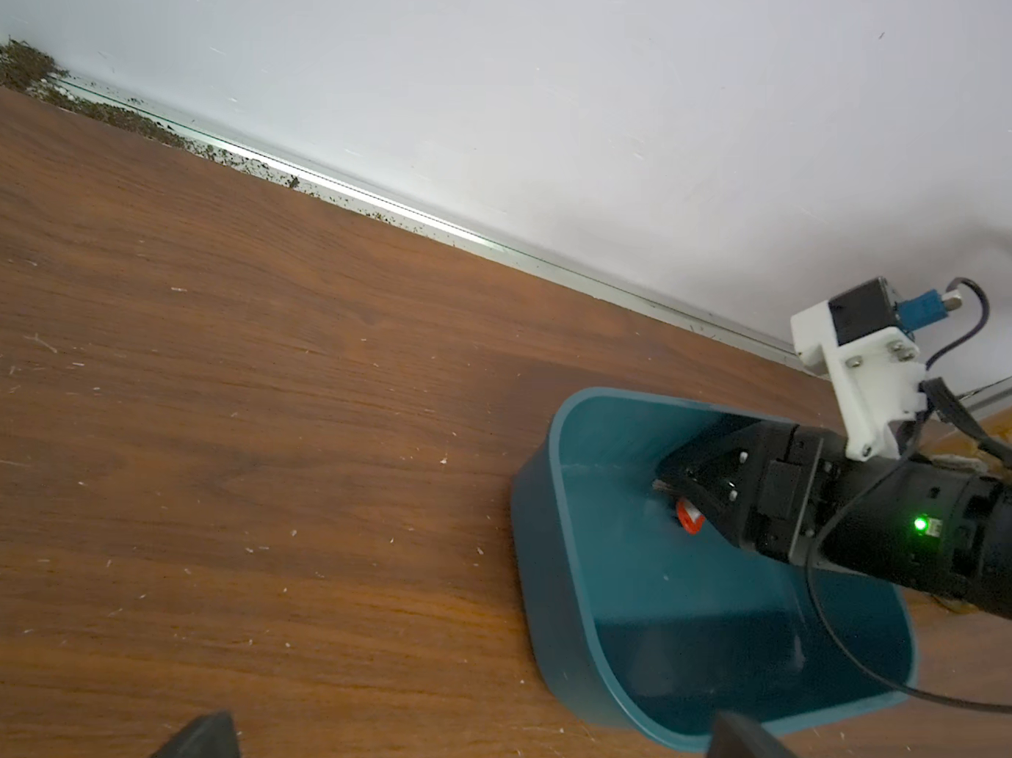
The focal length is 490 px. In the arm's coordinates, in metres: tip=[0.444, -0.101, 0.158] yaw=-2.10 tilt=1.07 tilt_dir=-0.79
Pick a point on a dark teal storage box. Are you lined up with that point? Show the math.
Dark teal storage box: pixel (674, 629)
Spot straight below the gripper: (318, 746)
Gap right in the image ~ 0.205 m
Gap up in the image ~ 0.059 m
Image right, in the arm's axes = (cos(yaw), sin(yaw)) = (cos(-2.10), sin(-2.10)) = (-0.505, -0.863)
Image up, in the arm's axes = (-sin(yaw), cos(yaw)) = (0.863, -0.505)
Move = gap right * image right + gap up * image up = 0.205 * (-0.505, -0.863) + 0.059 * (0.863, -0.505) = (-0.053, -0.207) m
Target = tip + move = (0.444, -0.101) + (-0.053, -0.207) = (0.391, -0.308) m
Distance to move = sqrt((-0.053)**2 + (-0.207)**2) = 0.214 m
Lined up (within 0.02 m)? 0.214 >= 0.02, so no
